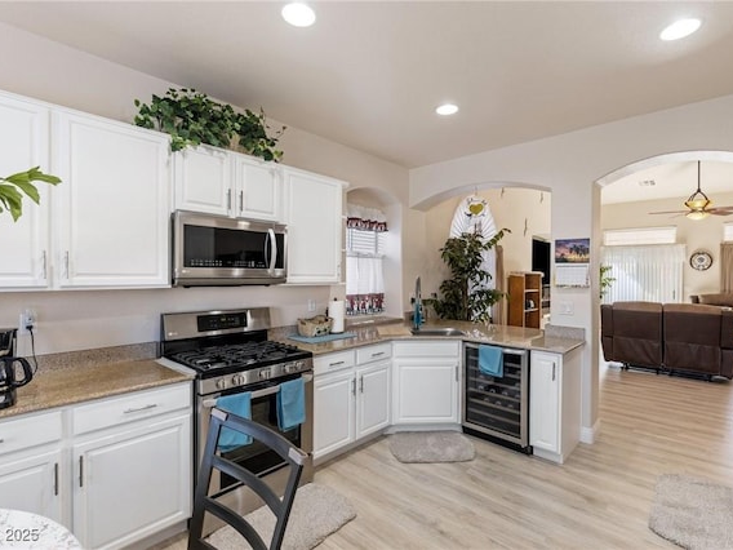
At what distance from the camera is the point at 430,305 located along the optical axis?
4880mm

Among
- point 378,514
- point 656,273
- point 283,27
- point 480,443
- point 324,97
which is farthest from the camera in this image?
point 656,273

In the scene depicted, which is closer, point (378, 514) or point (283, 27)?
point (283, 27)

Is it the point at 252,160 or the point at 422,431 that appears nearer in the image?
the point at 252,160

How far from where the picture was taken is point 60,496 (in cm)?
181

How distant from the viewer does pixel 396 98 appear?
2885 mm

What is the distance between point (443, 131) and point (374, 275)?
180 cm

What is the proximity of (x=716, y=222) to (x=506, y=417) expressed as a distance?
26.3ft

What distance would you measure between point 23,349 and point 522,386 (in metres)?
3.32

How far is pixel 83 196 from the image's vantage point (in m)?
2.09

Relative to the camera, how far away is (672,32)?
2028mm

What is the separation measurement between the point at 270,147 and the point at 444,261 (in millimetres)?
2960

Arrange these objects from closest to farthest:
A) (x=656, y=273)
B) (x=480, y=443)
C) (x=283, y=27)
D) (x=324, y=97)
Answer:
(x=283, y=27), (x=324, y=97), (x=480, y=443), (x=656, y=273)

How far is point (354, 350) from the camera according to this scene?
10.5ft

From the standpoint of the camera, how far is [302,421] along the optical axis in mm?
2692

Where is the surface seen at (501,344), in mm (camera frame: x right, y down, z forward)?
(1138, 581, 3276)

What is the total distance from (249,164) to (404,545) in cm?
256

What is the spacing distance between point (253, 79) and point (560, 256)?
2.93 metres

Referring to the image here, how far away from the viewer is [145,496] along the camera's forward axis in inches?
81.2

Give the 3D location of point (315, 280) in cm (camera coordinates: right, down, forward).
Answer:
(-42, 5, 328)

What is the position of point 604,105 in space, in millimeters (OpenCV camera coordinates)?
(1814, -1292, 2936)

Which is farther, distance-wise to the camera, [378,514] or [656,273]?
[656,273]

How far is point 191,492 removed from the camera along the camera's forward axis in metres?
2.24
